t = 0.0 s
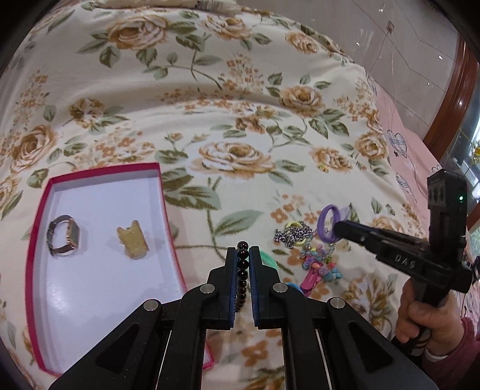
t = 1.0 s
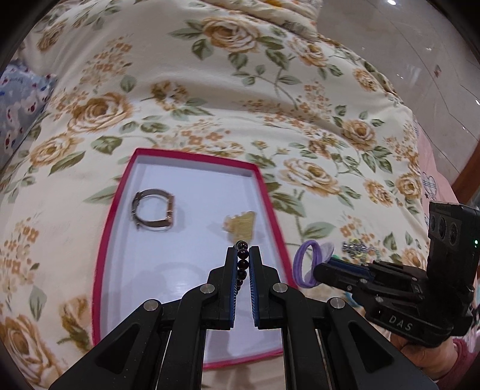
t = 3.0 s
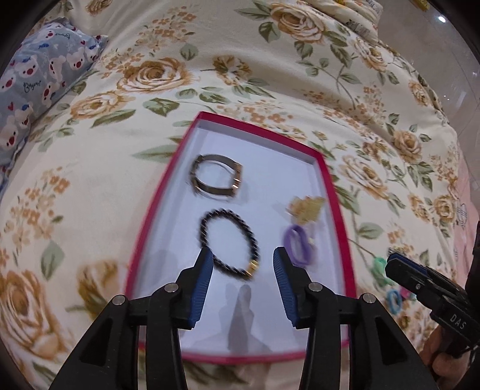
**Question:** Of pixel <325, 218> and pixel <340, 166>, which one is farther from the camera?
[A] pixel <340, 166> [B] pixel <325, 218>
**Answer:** [A]

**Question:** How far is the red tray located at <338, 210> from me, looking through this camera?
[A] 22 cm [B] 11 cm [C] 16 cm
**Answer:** [A]

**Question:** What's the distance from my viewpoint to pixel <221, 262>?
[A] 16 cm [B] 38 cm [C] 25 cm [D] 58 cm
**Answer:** [A]

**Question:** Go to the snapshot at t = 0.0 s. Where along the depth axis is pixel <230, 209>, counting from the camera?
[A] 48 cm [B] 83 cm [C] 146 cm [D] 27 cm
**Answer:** [D]

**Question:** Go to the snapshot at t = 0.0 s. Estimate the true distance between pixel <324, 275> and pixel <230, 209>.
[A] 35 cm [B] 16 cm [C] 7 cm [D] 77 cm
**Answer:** [B]

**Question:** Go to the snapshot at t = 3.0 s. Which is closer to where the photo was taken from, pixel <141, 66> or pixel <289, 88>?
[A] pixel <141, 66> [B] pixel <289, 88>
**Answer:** [A]

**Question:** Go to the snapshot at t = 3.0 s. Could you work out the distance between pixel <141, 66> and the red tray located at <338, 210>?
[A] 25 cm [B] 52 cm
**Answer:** [B]

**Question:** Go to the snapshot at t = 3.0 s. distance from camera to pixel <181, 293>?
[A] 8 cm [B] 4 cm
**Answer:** [A]

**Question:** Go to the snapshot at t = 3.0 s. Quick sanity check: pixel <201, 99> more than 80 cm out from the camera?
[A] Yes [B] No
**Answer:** [B]

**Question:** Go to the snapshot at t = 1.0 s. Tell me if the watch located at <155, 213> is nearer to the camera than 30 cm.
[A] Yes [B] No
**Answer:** [A]

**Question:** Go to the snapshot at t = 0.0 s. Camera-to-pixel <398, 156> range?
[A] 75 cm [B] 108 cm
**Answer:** [A]

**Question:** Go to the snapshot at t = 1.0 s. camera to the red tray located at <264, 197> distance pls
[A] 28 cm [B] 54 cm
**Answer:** [A]

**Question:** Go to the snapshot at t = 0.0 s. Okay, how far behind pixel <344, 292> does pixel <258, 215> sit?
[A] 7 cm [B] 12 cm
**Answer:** [A]

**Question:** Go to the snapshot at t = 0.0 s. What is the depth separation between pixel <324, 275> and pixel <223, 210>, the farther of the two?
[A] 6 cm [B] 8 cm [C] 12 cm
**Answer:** [A]

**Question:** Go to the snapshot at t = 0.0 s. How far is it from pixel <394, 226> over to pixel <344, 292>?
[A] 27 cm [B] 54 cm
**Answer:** [A]

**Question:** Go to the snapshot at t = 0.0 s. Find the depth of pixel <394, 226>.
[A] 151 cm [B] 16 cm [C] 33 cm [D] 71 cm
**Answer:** [C]

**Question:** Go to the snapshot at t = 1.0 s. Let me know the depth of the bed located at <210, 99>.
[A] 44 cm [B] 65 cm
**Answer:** [A]

